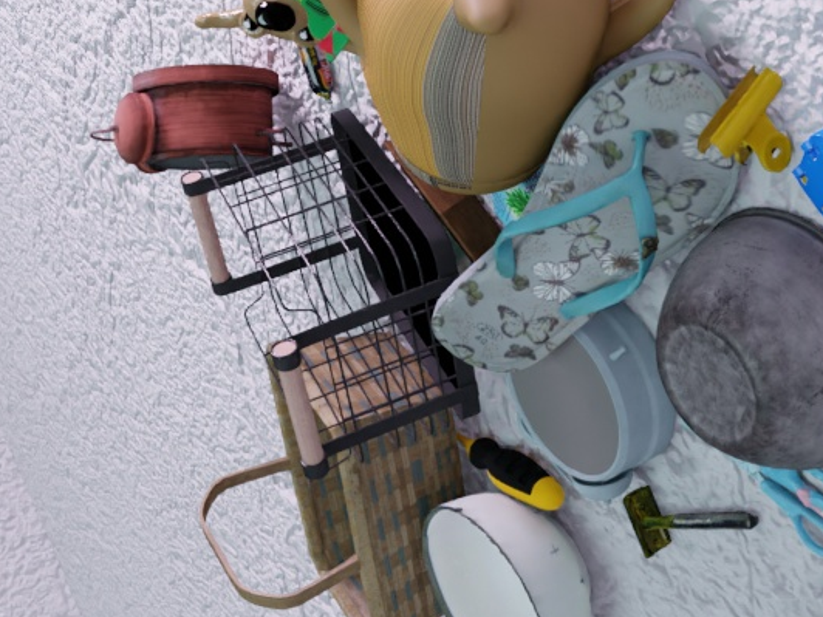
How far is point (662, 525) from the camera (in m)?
0.867
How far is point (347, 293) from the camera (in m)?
0.934
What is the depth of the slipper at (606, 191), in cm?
78.6
